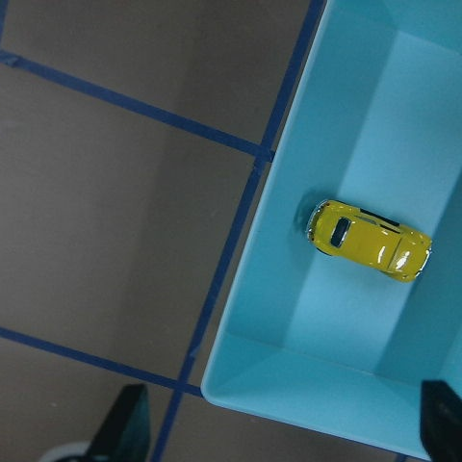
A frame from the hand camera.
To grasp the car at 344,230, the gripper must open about 4.4 cm.
